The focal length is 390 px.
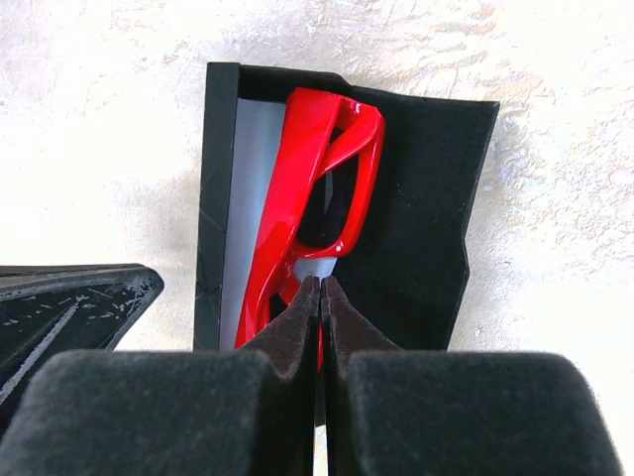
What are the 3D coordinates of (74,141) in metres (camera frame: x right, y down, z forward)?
(-0.126, -0.052, 0.195)

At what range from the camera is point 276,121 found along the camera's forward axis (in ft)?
0.54

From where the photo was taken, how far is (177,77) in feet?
0.57

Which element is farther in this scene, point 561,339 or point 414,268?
point 561,339

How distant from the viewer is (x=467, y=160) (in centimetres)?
12.4

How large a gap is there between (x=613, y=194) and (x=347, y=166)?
0.326 feet

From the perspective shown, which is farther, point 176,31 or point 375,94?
point 176,31

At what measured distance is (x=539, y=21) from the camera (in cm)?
13.5

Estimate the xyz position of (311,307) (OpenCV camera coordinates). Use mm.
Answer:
(-3, 18, 109)

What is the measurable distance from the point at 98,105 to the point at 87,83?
0.037 feet

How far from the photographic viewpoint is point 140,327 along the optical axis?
0.701 feet

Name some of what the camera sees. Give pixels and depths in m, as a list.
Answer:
- pale cloth [252, 178]: 0.171 m
- case [426, 219]: 0.133 m
- sunglasses [307, 169]: 0.132 m

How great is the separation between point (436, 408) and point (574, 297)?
0.502 feet

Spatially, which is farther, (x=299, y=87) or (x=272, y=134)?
(x=272, y=134)

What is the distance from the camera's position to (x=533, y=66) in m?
0.14

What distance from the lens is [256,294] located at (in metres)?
0.15

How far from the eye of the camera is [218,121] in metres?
0.14
